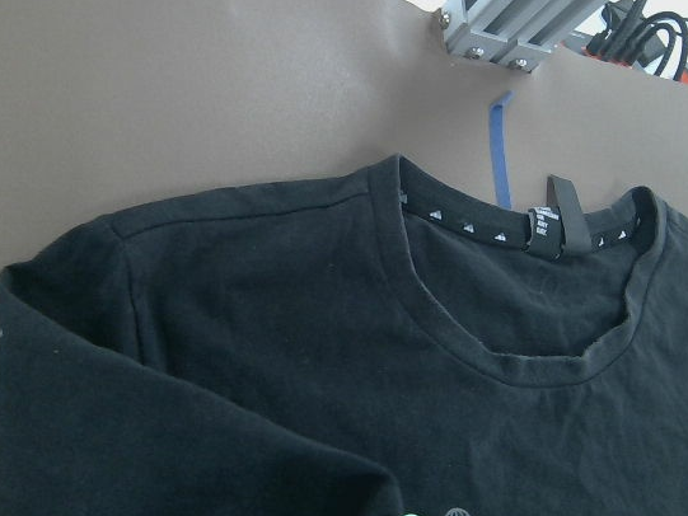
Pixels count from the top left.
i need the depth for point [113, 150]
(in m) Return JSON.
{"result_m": 0.256}
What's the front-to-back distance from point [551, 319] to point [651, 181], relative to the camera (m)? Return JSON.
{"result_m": 0.072}
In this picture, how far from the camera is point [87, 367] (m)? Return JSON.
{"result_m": 0.203}
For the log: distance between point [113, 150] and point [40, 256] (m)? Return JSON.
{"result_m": 0.056}
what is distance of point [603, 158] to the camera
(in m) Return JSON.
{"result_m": 0.378}
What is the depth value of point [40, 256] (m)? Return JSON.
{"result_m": 0.229}
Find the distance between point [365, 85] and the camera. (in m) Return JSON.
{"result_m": 0.319}
